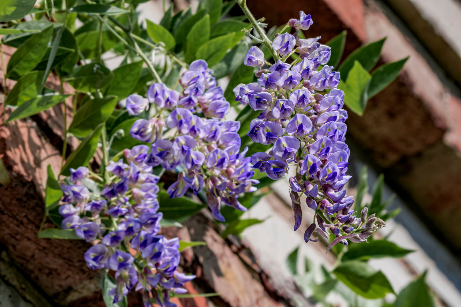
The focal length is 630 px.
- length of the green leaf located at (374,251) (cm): 6.0
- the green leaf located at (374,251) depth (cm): 53.0
